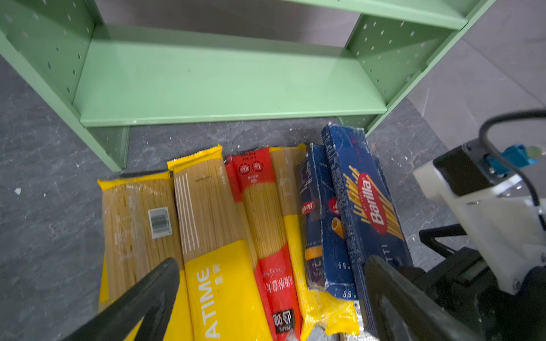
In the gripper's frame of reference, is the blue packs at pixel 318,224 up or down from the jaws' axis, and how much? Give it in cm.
Down 10.9 centimetres
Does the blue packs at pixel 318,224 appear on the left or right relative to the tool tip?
Right
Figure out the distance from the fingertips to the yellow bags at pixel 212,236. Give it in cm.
~19.0 centimetres
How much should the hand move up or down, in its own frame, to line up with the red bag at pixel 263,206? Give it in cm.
Down 11.5 centimetres
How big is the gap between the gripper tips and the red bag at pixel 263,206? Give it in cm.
~22.4 centimetres
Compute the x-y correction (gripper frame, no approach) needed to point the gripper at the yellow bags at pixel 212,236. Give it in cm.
Left 8.2 centimetres, down 11.3 centimetres
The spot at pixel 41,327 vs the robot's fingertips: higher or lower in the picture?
Lower
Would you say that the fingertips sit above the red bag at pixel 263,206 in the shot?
No
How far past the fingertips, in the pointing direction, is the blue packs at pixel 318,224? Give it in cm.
~14.6 centimetres
